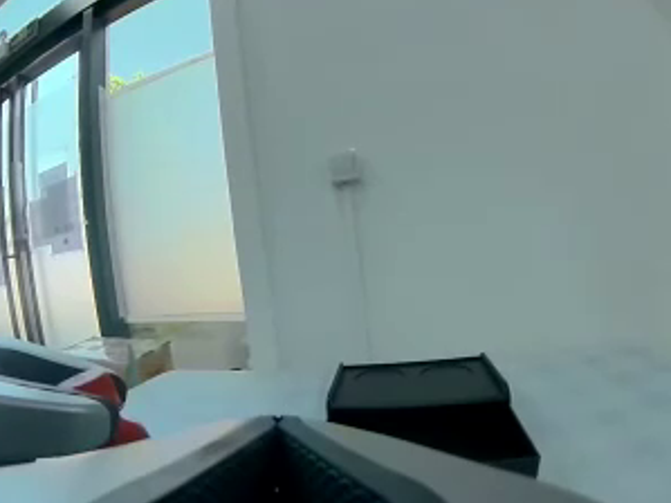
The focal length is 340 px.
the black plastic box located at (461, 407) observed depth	15 in.
